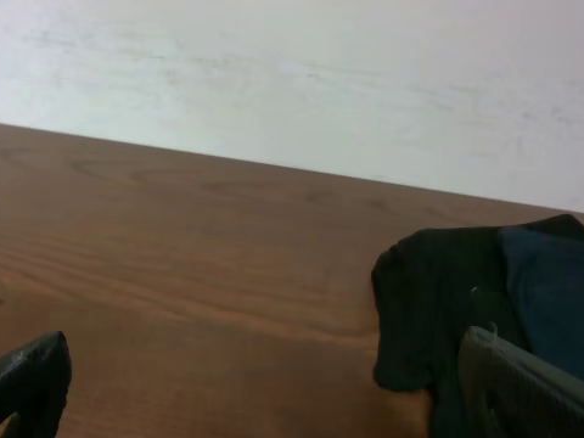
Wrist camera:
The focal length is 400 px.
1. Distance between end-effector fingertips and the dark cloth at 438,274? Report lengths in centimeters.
About 29.4 centimeters from the dark cloth at 438,274.
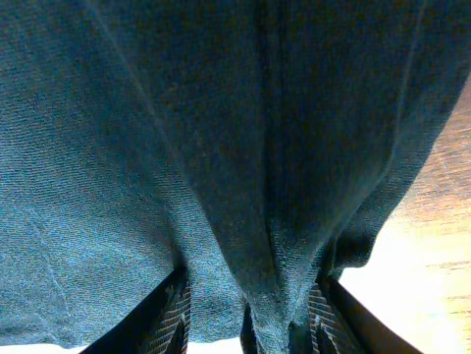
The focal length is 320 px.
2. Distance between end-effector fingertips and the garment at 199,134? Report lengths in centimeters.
About 5.5 centimeters from the garment at 199,134.
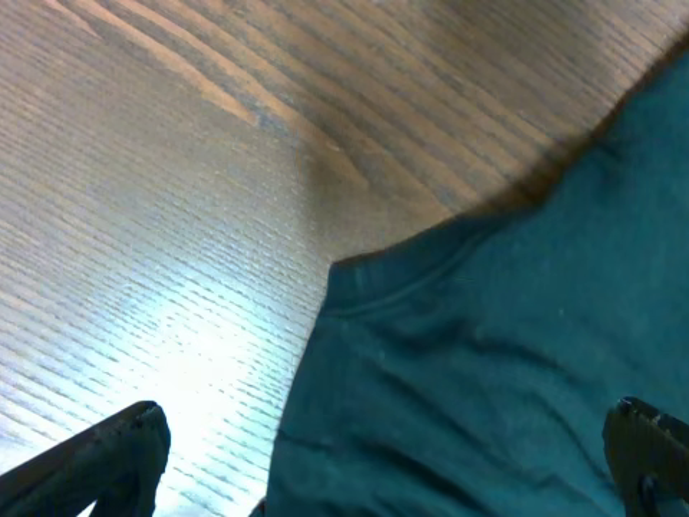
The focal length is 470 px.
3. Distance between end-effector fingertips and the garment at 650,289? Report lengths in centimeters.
About 21.6 centimeters from the garment at 650,289.
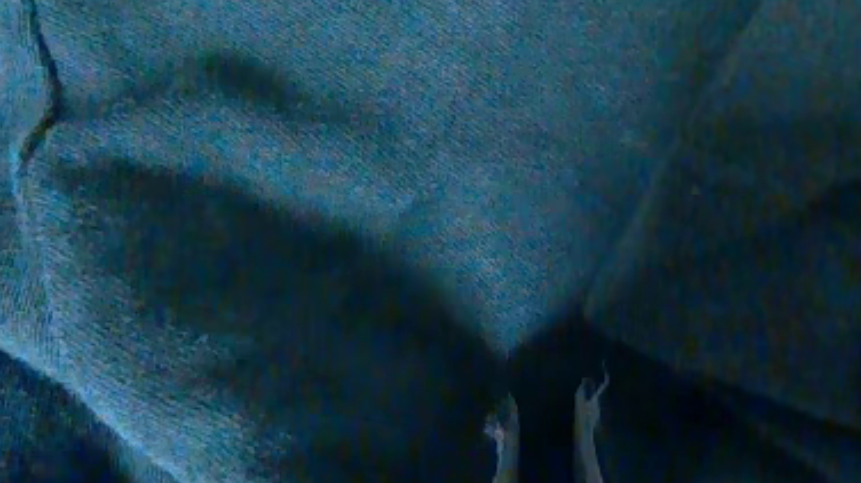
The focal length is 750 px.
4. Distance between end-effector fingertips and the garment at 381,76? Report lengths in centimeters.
About 5.0 centimeters from the garment at 381,76.
